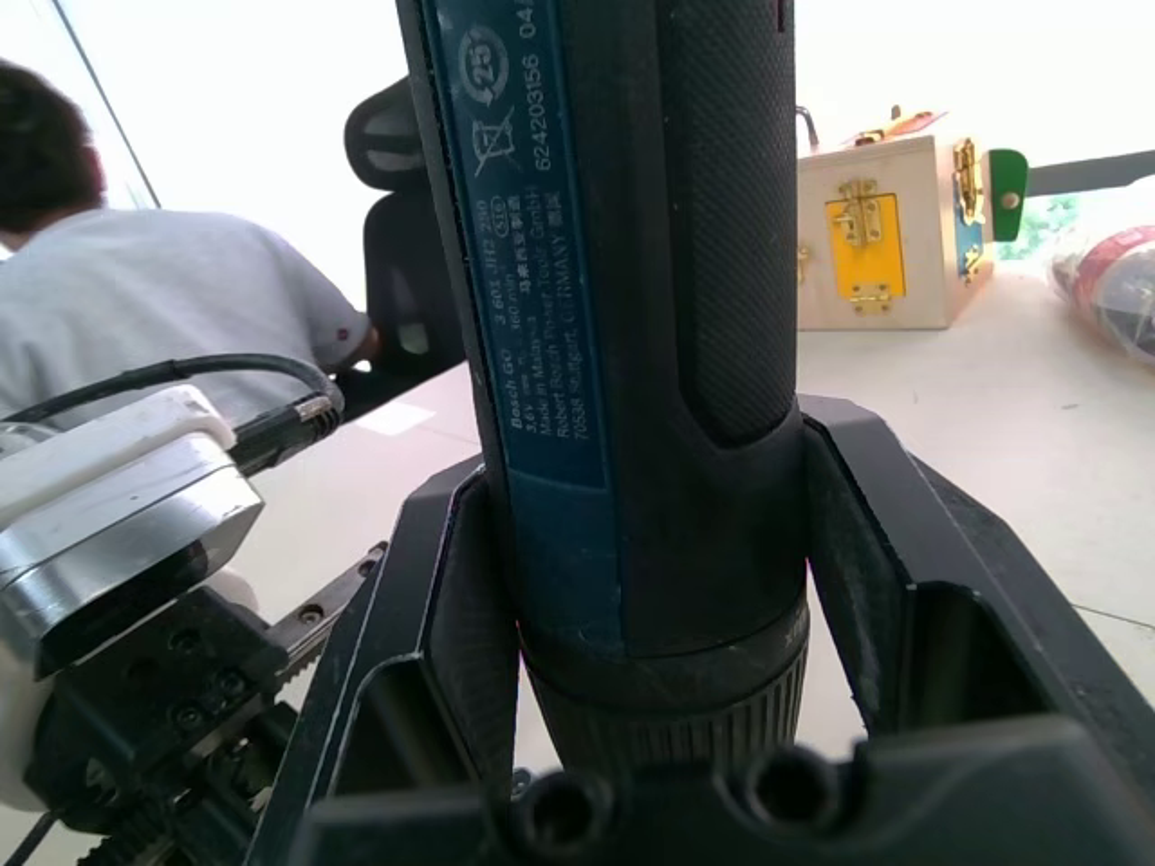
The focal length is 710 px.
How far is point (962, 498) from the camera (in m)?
0.067
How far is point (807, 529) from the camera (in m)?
0.082
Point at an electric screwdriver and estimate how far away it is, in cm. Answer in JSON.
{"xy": [610, 154], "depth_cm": 5.8}
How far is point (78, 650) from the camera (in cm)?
12.8
